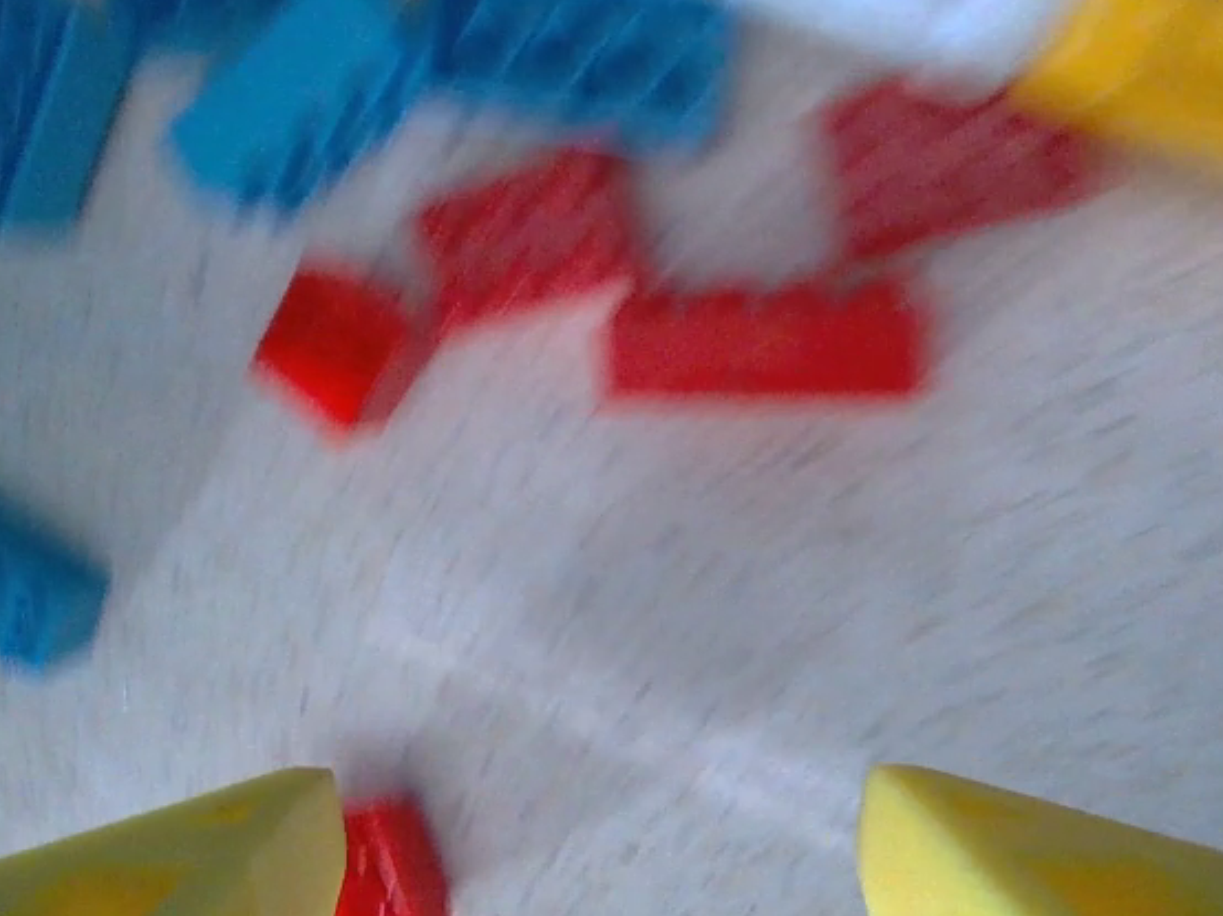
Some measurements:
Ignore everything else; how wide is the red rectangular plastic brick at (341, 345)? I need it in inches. about 1.4 inches
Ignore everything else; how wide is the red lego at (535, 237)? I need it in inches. about 1.1 inches
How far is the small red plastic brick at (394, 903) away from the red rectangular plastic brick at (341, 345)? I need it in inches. about 5.9 inches
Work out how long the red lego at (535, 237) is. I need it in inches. about 1.8 inches
